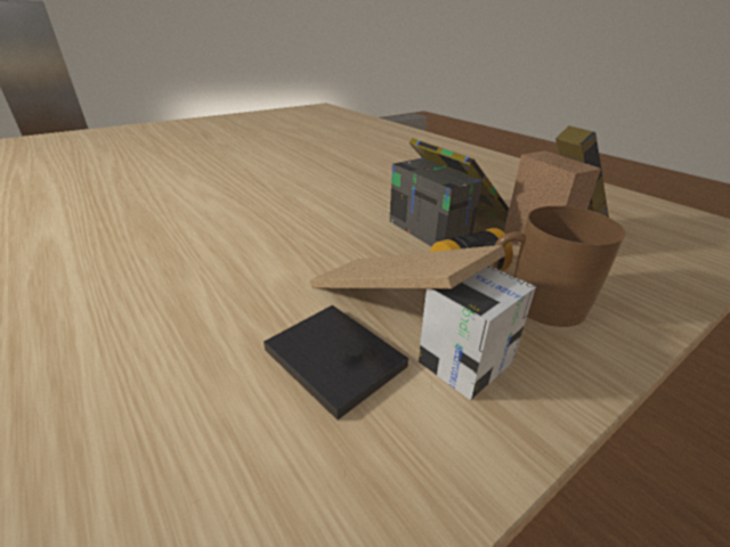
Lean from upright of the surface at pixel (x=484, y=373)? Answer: roughly 0°
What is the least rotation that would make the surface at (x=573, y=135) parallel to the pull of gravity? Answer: roughly 54°
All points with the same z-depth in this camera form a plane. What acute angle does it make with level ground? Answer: roughly 57°
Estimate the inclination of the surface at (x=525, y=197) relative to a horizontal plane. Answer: roughly 90°
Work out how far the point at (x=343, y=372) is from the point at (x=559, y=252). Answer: roughly 0.253 meters
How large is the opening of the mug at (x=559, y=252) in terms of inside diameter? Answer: roughly 0.096 meters
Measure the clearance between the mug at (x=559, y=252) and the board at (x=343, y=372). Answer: roughly 0.157 meters
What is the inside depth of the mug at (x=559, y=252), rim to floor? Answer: roughly 0.105 meters
